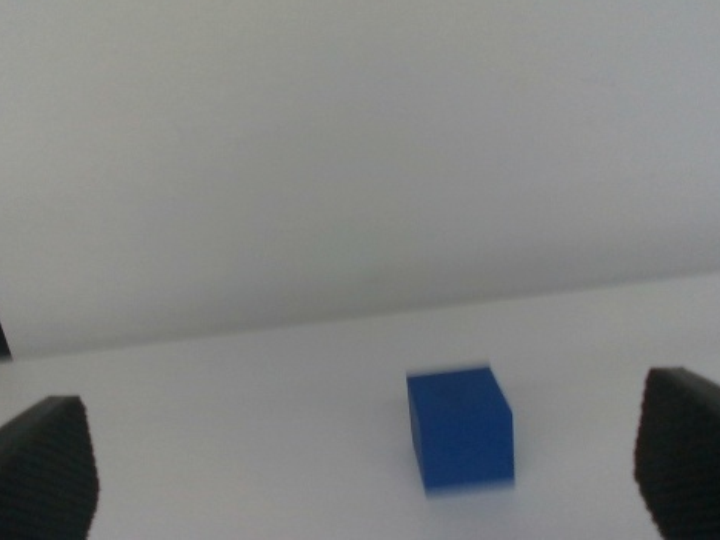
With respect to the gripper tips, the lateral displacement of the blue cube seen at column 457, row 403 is 6.2 centimeters to the right.
